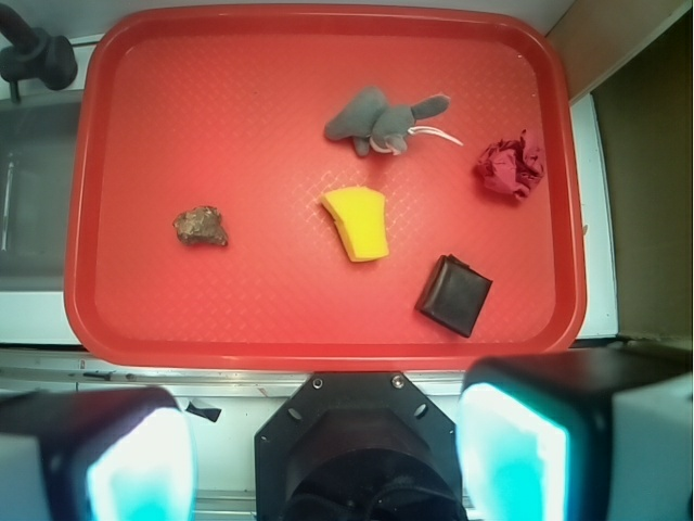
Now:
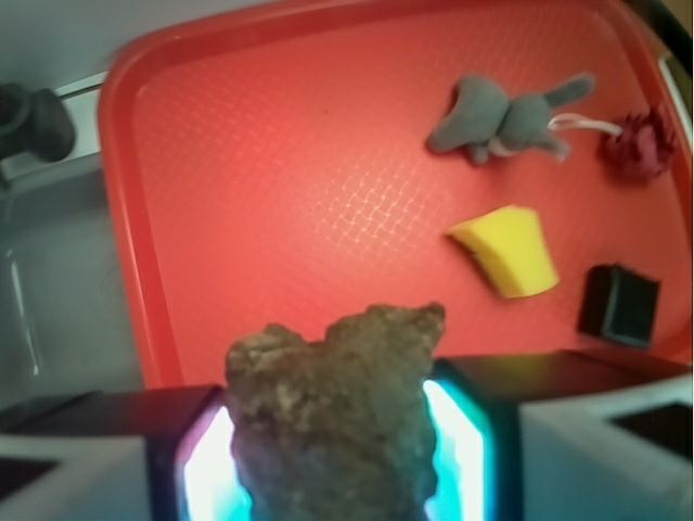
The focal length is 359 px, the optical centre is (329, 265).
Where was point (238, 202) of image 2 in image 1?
[171, 144]
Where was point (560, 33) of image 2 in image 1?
[463, 67]
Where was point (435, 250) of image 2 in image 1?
[308, 213]
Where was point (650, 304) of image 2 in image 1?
[477, 297]
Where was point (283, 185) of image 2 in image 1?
[208, 139]
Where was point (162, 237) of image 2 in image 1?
[111, 157]
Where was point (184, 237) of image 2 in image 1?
[127, 160]
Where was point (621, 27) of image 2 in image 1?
[524, 70]
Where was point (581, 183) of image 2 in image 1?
[447, 190]
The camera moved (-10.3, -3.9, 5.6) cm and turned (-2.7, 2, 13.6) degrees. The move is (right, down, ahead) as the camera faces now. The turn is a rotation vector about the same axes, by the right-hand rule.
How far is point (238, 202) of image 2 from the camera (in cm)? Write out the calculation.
Same point in image 1: (171, 144)
Lens distortion: small
With the camera's turn undone = (171, 144) rotated by (2.7, -2, -13.6) degrees = (126, 166)
Parallax in x = 126 − 238 = -112 px
Pixels from centre = 126 − 329 = -203 px
Depth = (focal length × move right − pixels from centre × move ahead) / parallax = (359 × (-10.3) − (-203) × 5.6) / (-112) = (-3697.7 − (-1136.8)) / (-112) = -2560.9 / (-112) = 22.9 cm
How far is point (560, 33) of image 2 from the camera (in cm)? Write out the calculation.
Same point in image 1: (463, 67)
Lens distortion: too large to triangulate
Depth by eye ≈ 23.2 cm
